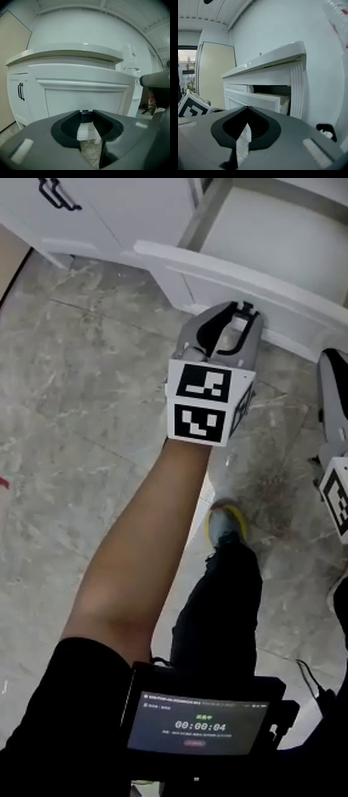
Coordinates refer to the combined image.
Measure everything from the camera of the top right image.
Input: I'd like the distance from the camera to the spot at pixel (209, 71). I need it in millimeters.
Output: 906 mm
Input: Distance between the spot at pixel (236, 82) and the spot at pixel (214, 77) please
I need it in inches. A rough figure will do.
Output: 37 in
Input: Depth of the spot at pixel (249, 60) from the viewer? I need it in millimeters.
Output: 1051 mm
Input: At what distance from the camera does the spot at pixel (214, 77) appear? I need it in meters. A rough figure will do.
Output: 0.98 m
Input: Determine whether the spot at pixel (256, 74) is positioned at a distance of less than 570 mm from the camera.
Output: Yes
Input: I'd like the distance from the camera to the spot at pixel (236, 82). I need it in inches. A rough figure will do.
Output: 21 in
